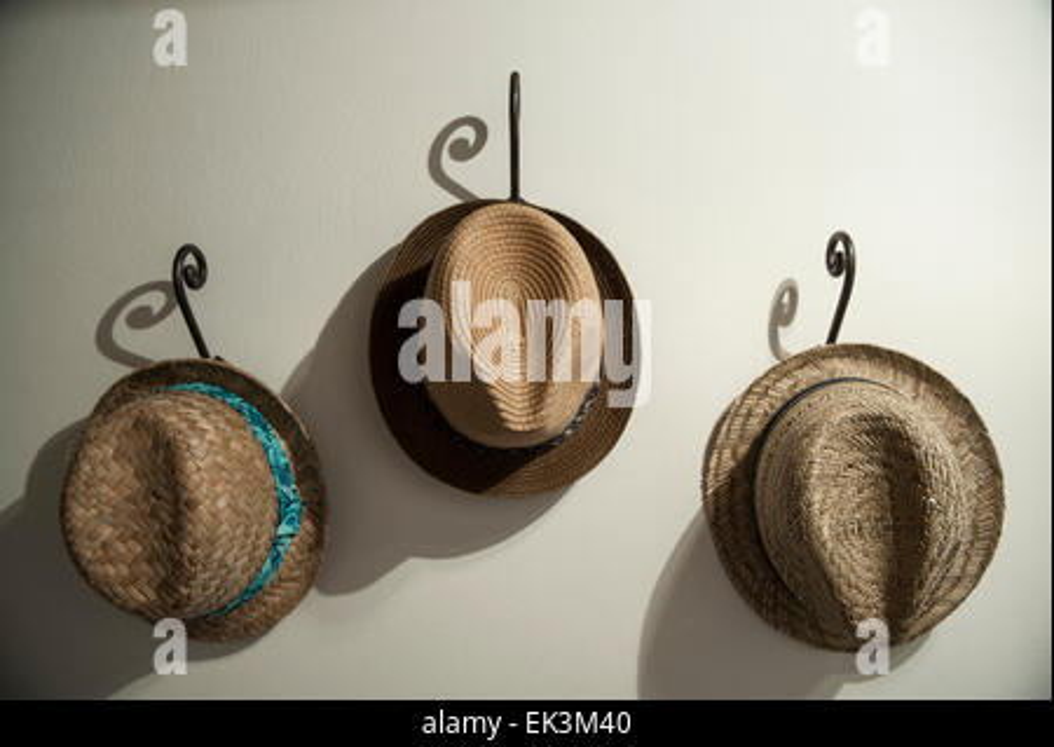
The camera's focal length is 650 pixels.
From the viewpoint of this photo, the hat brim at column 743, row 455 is 24.0 in away.
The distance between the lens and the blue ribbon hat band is 22.6 in.
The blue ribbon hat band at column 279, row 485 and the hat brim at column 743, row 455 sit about 16.6 in from each other.
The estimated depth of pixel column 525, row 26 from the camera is 25.0 in.
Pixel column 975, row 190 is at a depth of 25.9 in.
